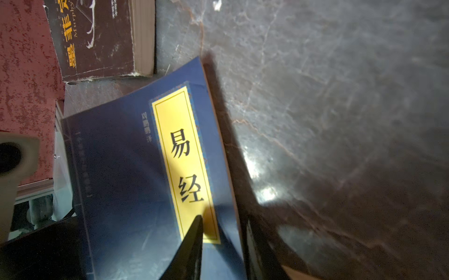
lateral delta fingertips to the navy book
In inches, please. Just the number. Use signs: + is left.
+2.1
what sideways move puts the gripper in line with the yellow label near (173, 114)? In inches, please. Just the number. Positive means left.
+1.3
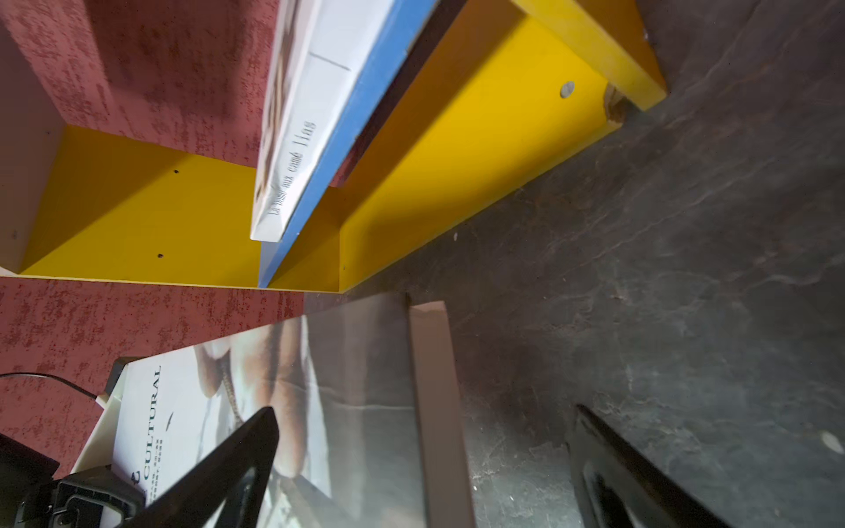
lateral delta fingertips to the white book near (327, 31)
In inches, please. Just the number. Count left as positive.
+1.4
